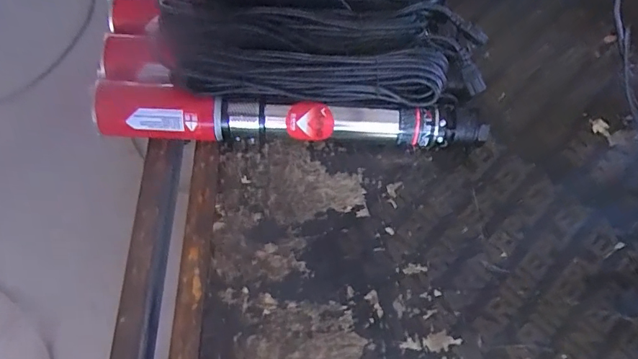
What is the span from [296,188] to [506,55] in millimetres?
433

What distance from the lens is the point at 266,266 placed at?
0.581 metres

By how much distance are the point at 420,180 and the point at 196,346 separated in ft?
1.183

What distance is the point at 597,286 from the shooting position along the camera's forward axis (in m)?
0.586

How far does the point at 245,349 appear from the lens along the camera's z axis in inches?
21.18

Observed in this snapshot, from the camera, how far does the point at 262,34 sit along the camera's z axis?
1.983ft

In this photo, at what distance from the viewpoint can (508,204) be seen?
2.087ft

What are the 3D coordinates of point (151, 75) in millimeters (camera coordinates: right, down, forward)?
(-212, -132, 585)

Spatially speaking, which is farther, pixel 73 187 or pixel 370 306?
pixel 73 187

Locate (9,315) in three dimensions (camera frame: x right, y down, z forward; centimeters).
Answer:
(-91.3, 40.0, 136.1)

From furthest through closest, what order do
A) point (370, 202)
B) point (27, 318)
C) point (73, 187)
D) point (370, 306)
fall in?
point (73, 187), point (27, 318), point (370, 202), point (370, 306)

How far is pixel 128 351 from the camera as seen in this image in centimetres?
53.6

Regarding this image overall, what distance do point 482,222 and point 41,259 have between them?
68.02 inches

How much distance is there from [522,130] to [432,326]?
337mm

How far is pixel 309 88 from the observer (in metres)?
0.600

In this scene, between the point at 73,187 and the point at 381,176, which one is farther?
the point at 73,187

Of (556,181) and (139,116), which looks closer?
(139,116)

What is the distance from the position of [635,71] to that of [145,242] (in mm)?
781

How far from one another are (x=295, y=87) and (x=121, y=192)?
1.234 m

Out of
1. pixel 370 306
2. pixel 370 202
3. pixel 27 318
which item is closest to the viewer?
pixel 370 306

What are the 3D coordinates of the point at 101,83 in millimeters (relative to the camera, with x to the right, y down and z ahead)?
(-285, -125, 604)

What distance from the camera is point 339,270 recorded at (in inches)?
23.01

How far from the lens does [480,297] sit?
0.580 m
